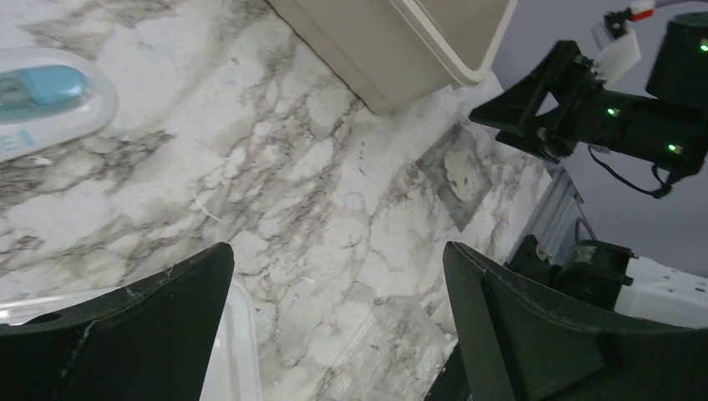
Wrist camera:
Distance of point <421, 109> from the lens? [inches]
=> 20.3 in or so.
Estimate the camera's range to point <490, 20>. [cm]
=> Close to 42.5 cm.
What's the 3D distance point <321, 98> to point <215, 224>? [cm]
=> ~18.9 cm
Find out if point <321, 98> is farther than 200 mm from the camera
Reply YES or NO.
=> YES.
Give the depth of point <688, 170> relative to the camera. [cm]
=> 31.9 cm.
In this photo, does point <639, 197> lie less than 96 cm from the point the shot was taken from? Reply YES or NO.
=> YES.
